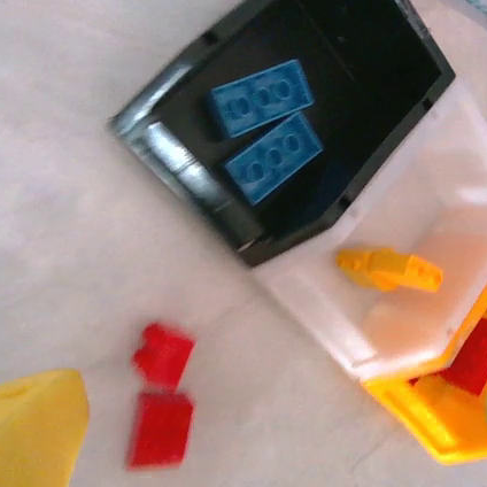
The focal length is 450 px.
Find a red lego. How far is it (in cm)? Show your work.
Position in the image: (163, 415)
Endpoints: (134, 427), (187, 436)
Span in the image = √((187 − 134)² + (436 − 427)²) = 54 px
True span ≈ 3.3 cm
Depth = focal length × true span ÷ span in the image = 450 × 3.3 ÷ 54 = 27.5 cm
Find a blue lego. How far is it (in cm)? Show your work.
Position in the image: (262, 168)
Endpoints: (237, 185), (313, 130)
Span in the image = √((313 − 237)² + (185 − 130)²) = 94 px
True span ≈ 6.4 cm
Depth = focal length × true span ÷ span in the image = 450 × 6.4 ÷ 94 = 30.6 cm
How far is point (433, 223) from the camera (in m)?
0.386
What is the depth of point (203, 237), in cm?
30.1
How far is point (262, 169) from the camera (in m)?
0.290
